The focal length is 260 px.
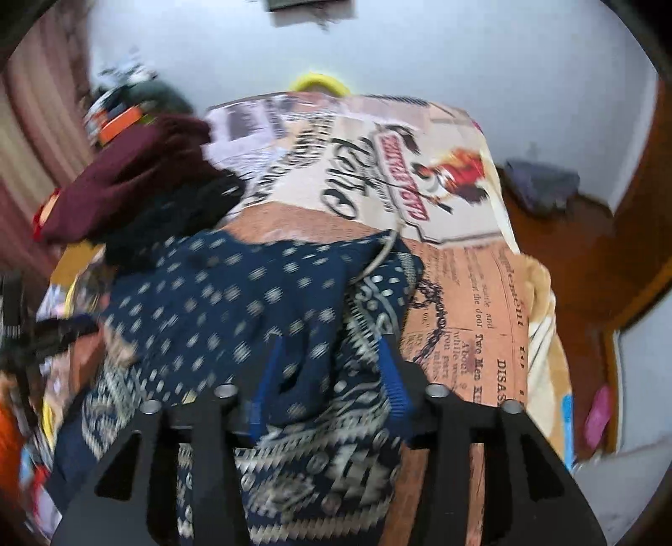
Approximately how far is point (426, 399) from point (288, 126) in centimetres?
63.7

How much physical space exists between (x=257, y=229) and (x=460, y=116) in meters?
0.564

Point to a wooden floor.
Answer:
(588, 261)

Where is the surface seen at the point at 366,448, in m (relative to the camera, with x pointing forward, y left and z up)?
(0.143, -0.025, -0.110)

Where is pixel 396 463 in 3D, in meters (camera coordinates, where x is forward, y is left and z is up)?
(0.134, -0.045, -0.119)

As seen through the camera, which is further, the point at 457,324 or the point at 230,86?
the point at 230,86

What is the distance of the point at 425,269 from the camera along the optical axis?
30.7cm

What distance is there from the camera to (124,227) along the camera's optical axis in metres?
0.277

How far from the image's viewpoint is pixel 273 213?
0.350 metres

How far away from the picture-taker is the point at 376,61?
897 mm

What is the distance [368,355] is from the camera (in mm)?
194

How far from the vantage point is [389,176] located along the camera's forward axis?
428 millimetres

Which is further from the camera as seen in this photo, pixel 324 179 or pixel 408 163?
pixel 408 163

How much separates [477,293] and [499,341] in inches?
2.37

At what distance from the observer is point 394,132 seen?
0.479 m

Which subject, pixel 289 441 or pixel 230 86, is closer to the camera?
pixel 289 441

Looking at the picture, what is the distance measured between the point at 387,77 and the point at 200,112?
1186 millimetres

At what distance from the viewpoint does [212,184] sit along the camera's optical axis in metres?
0.382
